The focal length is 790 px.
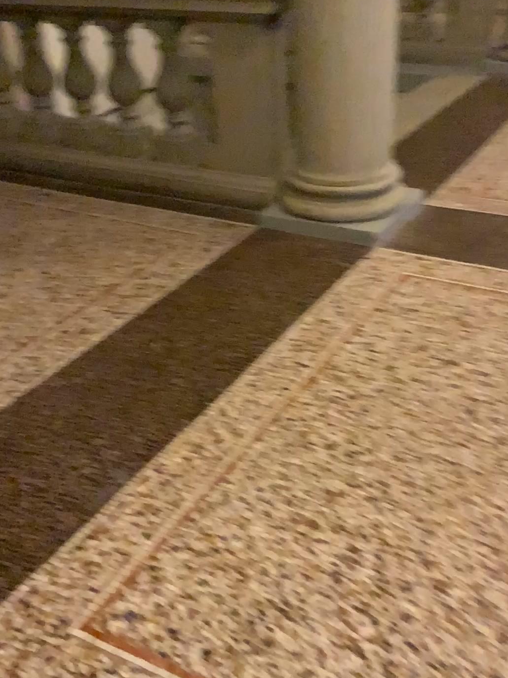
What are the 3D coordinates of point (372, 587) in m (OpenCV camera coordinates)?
(0.24, 0.51, 1.60)

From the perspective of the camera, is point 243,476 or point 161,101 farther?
point 161,101

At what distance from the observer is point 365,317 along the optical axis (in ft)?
8.56

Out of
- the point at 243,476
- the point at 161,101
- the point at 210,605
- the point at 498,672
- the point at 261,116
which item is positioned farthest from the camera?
the point at 161,101

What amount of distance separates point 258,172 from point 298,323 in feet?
3.60

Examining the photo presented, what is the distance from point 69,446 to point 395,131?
3.02m

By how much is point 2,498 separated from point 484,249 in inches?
79.4

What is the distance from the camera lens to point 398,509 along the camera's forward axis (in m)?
1.80

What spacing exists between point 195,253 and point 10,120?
1618 mm

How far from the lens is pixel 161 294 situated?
2.86 metres

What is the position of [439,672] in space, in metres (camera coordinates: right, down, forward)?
(0.34, 0.61, 1.41)

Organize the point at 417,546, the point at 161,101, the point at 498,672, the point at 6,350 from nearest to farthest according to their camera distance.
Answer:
the point at 498,672, the point at 417,546, the point at 6,350, the point at 161,101

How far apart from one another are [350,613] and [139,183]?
2.71 metres

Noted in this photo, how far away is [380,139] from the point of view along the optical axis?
3022 millimetres

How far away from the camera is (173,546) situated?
173 cm

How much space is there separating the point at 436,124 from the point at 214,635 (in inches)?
151

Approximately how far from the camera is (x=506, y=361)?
7.63 ft

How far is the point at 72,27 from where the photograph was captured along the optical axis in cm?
375

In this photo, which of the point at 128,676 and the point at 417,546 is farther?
the point at 417,546

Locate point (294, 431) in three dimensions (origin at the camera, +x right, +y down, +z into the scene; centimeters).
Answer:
(11, 24, 208)

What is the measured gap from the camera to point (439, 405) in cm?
215

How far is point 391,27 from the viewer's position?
2852 mm
